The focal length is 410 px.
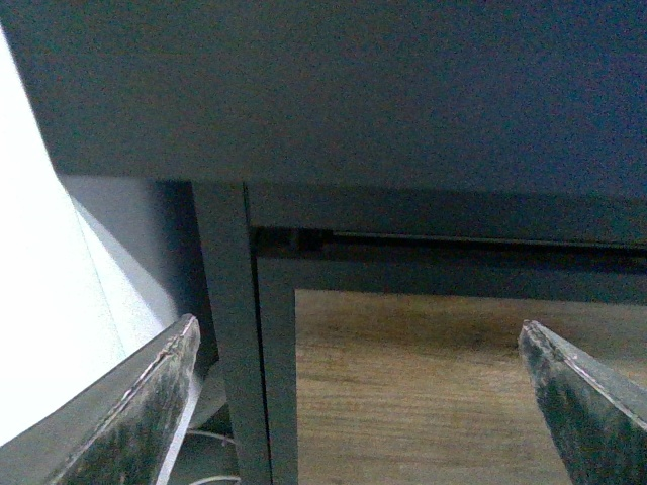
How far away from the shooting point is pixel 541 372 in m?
0.092

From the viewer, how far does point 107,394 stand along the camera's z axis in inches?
2.79

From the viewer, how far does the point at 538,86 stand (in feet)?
0.531

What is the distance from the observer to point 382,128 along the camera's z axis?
0.565ft

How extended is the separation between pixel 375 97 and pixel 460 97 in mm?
35

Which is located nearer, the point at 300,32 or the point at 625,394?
the point at 625,394

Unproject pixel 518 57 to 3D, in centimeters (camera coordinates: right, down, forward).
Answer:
(7.7, -7.5, 15.7)

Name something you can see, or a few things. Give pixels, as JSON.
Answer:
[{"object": "shelf post", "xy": [238, 354]}]

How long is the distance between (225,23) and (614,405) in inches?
6.60

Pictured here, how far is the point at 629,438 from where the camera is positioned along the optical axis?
70 millimetres

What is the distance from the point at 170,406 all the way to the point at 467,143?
15.2 cm

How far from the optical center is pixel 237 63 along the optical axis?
0.529ft

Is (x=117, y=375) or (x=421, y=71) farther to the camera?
(x=421, y=71)

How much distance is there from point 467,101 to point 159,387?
0.154 meters

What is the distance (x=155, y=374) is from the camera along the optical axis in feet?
0.259

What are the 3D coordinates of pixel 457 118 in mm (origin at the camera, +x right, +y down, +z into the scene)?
(57, -54, 169)

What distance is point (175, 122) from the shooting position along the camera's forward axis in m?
0.174
